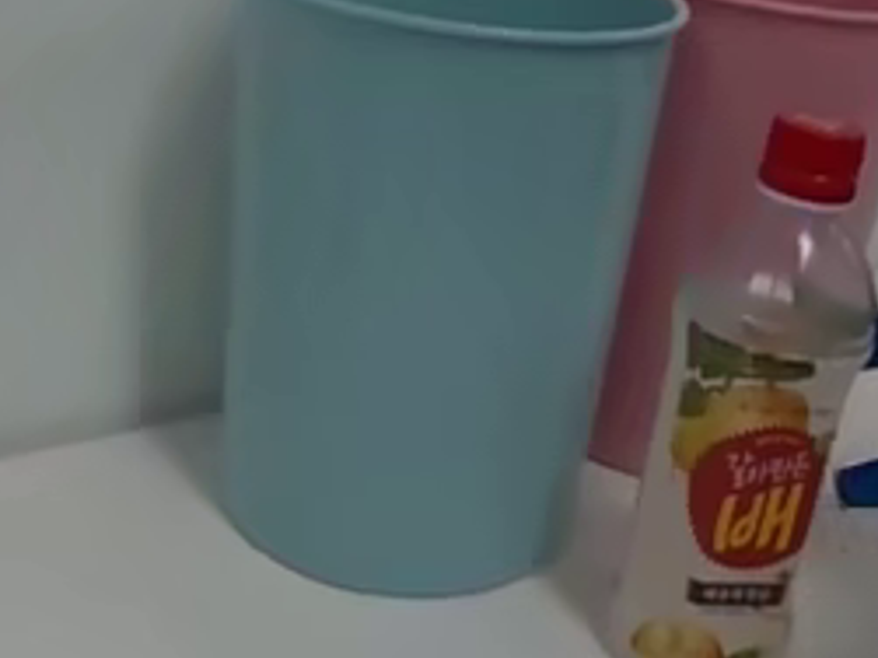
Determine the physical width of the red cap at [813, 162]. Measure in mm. 29 mm
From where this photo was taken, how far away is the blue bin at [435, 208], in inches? 17.1 in
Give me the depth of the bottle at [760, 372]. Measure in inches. 16.6 in
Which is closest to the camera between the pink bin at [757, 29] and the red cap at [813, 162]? the red cap
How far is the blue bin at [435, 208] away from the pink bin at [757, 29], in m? 0.156 m
